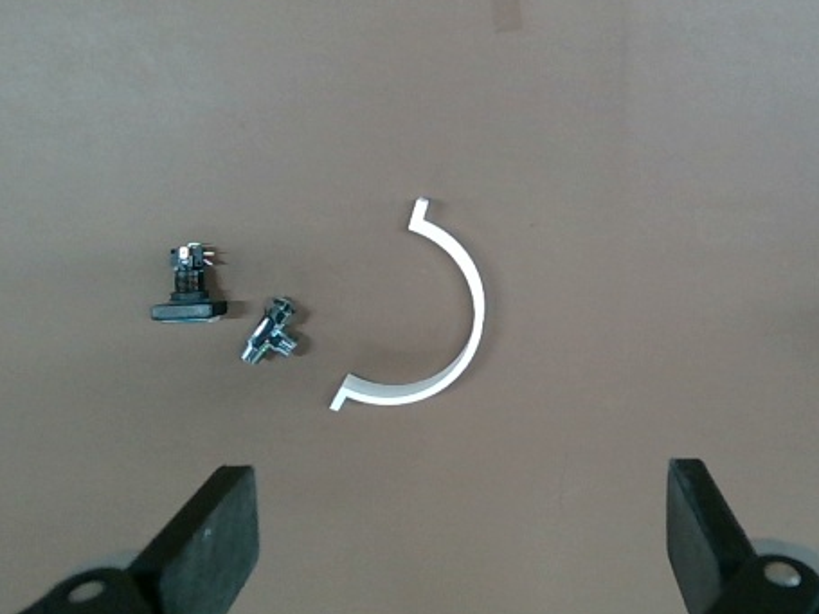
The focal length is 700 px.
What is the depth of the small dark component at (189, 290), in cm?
57.4
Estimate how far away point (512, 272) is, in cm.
59.2
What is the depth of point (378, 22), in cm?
56.4
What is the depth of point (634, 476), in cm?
61.6
